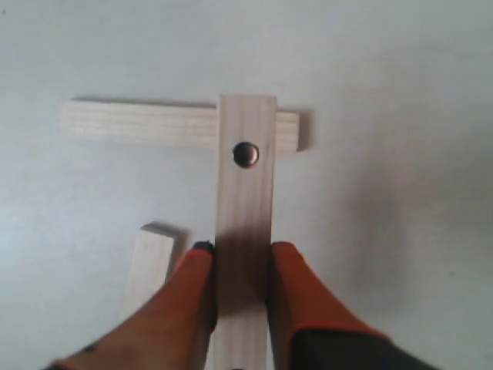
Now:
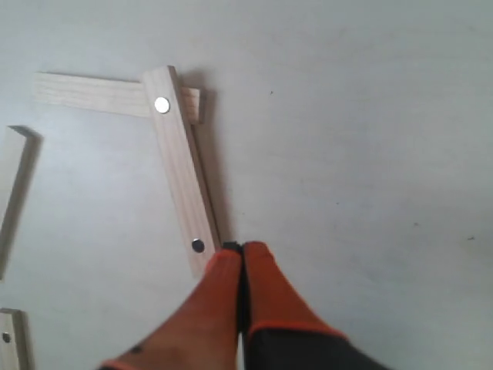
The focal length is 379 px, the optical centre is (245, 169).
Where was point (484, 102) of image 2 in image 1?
out of view
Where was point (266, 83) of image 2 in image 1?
[481, 89]
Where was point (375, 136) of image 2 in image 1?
out of view
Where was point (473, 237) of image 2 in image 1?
out of view
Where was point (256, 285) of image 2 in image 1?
on the gripper
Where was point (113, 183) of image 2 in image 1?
hidden
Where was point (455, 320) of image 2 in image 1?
out of view
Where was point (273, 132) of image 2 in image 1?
out of view
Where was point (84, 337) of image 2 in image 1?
out of view
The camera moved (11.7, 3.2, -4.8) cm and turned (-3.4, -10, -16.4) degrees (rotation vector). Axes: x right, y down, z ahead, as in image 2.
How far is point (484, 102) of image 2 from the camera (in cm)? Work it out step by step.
Same point in image 1: out of view, so can't triangulate
Depth ≈ 15.3 cm
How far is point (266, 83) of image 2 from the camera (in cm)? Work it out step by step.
Same point in image 1: (481, 89)
Lens distortion: small
Corrected for the turn = (481, 89) rotated by (3.4, 10, 16.4) degrees = (607, 144)
Shift in x = 607 − 266 = 341 px
Pixels from centre = 607 − 245 = 362 px
Depth = (focal length × move right − pixels from centre × move ahead) / shift = (379 × 11.7 − 362 × (-4.8)) / 341 = (4434.3 − (-1737.6)) / 341 = 6171.9 / 341 = 18.1 cm
